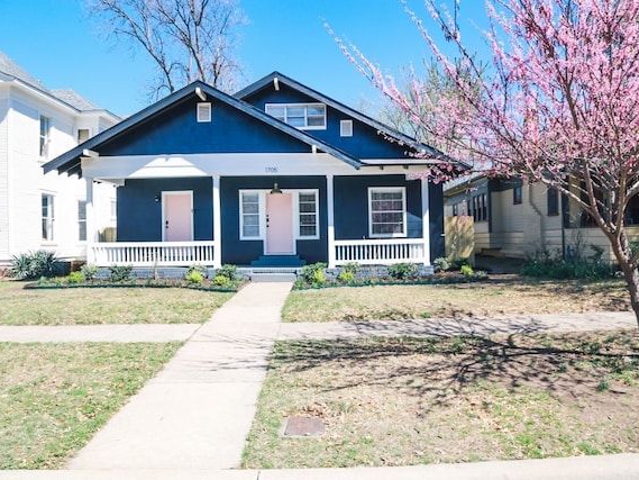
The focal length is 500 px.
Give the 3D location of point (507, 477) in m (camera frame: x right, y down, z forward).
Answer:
(1.36, 1.72, 3.64)

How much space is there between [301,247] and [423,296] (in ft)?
21.2

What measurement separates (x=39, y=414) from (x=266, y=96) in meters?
14.7

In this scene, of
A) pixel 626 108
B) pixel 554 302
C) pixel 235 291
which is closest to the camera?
pixel 626 108

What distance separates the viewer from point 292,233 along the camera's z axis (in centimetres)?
1704

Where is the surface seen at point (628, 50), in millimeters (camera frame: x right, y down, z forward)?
(3163, -1943, 5129)

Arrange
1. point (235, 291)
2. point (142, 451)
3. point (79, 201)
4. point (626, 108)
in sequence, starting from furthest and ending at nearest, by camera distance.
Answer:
point (79, 201) → point (235, 291) → point (626, 108) → point (142, 451)

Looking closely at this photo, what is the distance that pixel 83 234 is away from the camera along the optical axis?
22.6 metres

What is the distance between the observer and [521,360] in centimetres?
633

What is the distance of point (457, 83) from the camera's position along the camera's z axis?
5.82 meters

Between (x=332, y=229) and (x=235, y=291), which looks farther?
(x=332, y=229)

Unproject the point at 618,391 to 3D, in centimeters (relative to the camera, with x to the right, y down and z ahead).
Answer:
(307, 156, 515)

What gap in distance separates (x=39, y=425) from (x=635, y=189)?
6775 millimetres

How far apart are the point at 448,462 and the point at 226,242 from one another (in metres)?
13.8

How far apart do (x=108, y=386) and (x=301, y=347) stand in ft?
8.62

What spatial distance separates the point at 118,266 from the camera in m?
14.9

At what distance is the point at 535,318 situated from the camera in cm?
884

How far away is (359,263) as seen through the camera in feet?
49.8

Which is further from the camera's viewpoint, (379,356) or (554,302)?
(554,302)

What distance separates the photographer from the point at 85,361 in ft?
22.1

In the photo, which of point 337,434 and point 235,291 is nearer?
point 337,434

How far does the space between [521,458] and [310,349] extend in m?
3.72

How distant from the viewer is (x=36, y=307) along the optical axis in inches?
418
